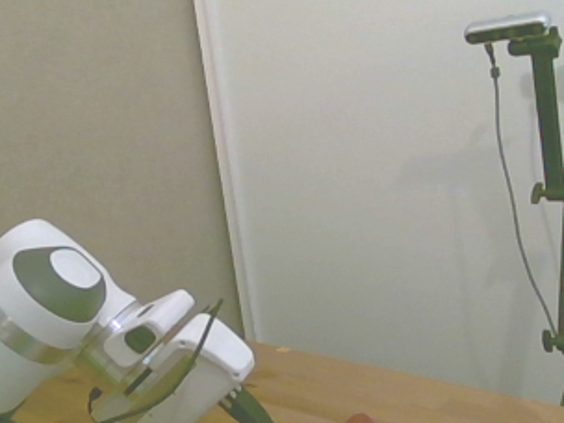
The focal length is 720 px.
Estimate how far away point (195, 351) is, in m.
0.67
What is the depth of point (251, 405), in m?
0.70
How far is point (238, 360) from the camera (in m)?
0.67
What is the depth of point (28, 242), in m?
0.67
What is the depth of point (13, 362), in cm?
60.0
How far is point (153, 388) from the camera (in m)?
0.71
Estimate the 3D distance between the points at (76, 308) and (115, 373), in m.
0.11
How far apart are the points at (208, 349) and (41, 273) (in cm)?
16.2
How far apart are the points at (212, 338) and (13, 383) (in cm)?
17.4
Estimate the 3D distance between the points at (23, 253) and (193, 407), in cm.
21.8
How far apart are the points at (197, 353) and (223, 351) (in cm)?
2.5
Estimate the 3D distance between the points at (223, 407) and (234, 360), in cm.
6.0
